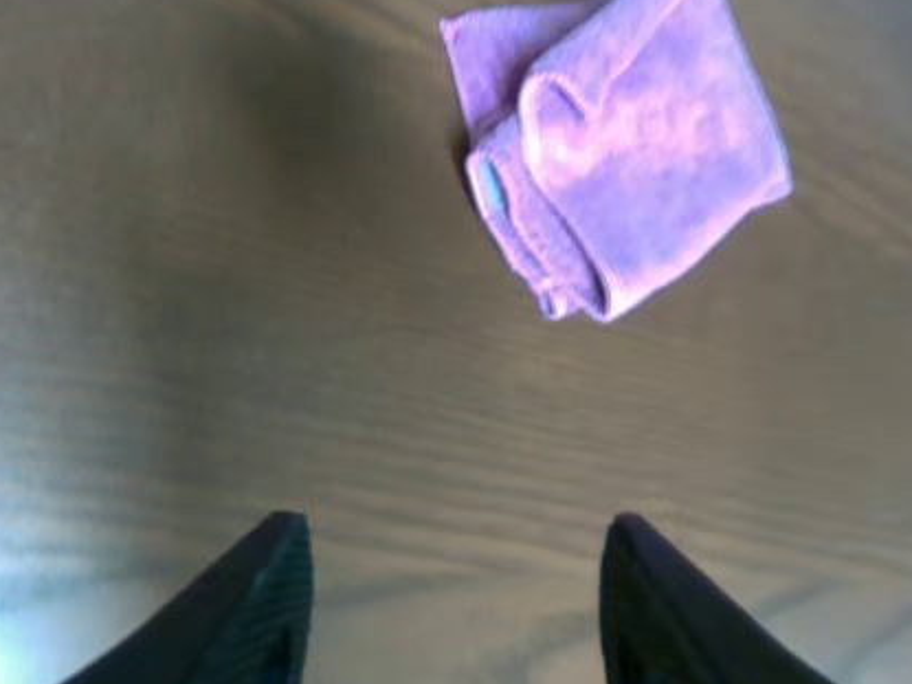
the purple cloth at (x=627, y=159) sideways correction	Right: 7.0 cm
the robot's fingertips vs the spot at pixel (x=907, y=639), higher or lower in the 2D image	Higher
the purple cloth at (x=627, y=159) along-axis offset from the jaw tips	20.5 cm
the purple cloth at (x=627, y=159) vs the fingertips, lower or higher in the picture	Higher
